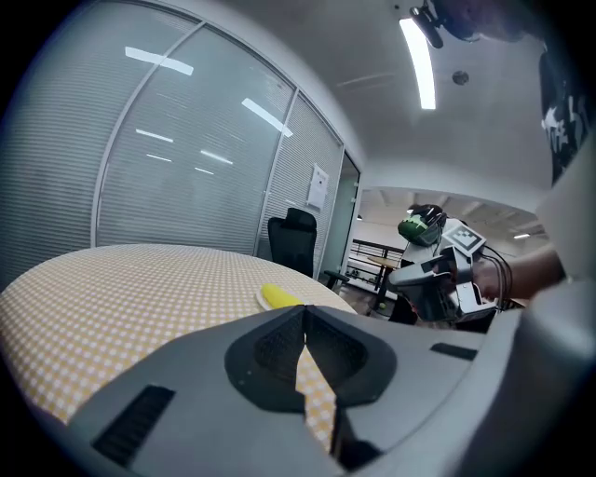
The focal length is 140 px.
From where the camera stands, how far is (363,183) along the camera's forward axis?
8.438ft

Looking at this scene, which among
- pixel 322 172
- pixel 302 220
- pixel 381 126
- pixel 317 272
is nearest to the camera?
pixel 302 220

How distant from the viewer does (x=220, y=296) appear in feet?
1.050

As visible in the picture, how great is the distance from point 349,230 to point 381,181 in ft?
3.797

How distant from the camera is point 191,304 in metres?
0.253

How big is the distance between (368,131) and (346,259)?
283.1cm

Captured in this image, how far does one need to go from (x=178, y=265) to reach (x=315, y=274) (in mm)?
1692

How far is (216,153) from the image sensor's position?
0.730 metres

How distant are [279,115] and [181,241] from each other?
48.95 inches

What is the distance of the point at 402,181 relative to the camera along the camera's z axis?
7.104ft

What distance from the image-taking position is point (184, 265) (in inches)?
16.95

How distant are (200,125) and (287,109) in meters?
0.806

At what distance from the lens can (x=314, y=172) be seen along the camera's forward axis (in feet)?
4.779

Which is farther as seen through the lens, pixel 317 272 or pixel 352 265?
pixel 352 265

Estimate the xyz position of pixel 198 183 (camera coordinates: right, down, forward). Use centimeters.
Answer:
(-60.2, -33.1, 70.4)

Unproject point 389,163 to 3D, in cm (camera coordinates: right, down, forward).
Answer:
(176.0, -147.1, 229.8)

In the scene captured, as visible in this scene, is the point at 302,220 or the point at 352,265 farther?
the point at 352,265

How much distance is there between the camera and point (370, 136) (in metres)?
2.500

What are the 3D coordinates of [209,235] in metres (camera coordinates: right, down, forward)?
(-0.585, -0.020, 0.817)

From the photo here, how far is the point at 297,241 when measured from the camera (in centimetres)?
116.9

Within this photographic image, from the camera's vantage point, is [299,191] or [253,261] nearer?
[253,261]

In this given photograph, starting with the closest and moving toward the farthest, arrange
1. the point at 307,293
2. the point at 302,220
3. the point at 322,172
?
1. the point at 307,293
2. the point at 302,220
3. the point at 322,172

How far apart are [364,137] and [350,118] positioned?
688mm
